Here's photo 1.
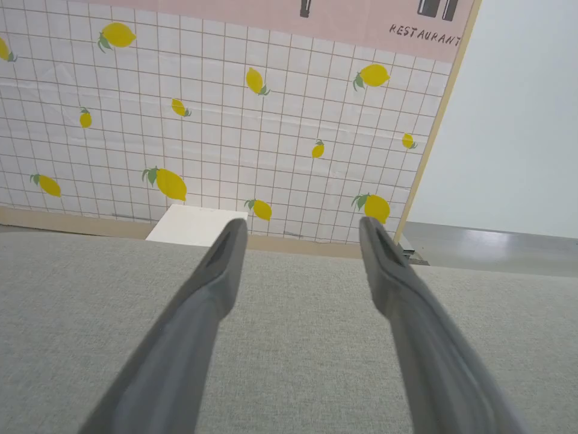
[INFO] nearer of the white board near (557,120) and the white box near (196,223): the white box
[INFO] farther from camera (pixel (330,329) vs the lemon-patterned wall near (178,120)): the lemon-patterned wall near (178,120)
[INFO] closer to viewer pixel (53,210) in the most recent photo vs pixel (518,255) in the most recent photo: pixel (53,210) in the most recent photo
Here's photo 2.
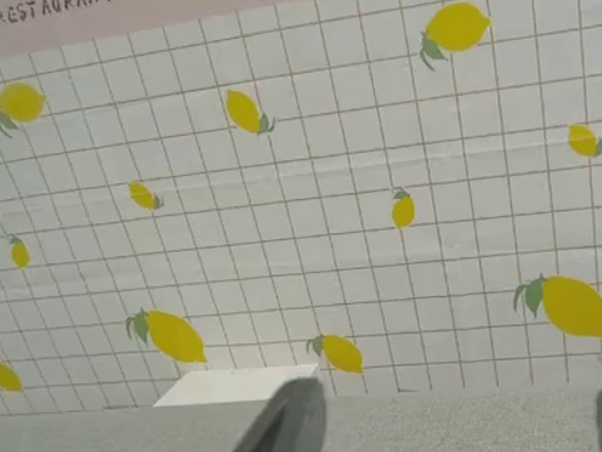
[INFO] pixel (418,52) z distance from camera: 0.86 m
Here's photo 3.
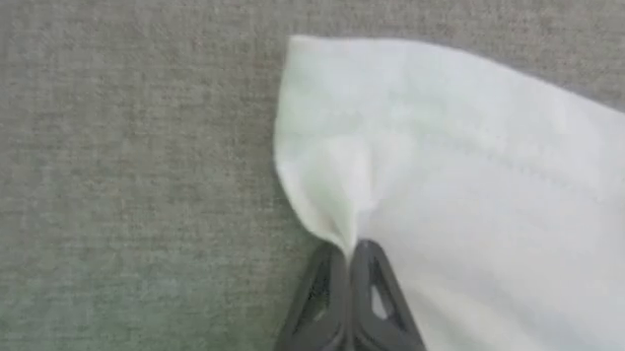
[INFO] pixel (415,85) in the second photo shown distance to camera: 0.88 m
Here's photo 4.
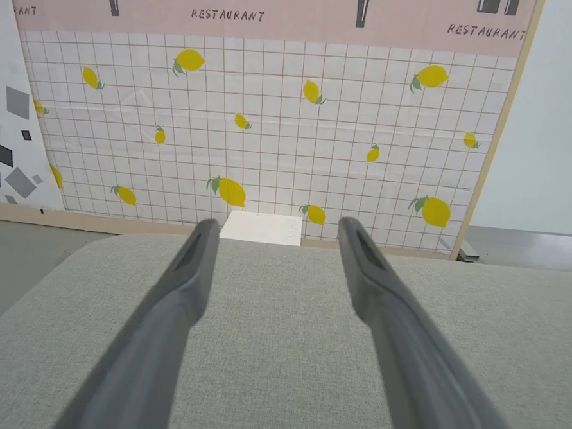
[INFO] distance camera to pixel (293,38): 0.73 m
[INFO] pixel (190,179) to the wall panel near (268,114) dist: 0.31 m
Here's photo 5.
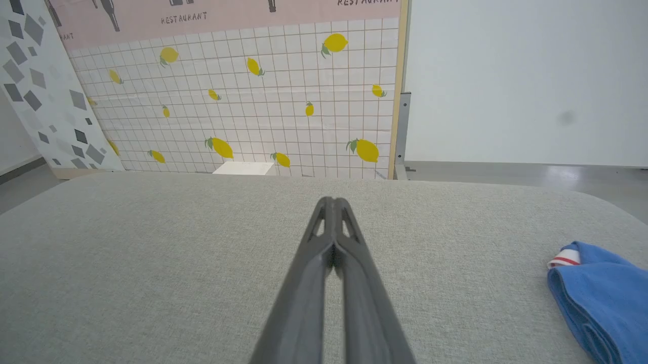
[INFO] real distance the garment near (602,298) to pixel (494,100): 0.95 m
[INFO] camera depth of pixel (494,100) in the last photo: 0.95 m
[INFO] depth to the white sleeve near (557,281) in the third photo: 0.10 m
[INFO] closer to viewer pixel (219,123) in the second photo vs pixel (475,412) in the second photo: pixel (475,412) in the second photo
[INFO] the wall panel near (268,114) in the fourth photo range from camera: 0.82 m
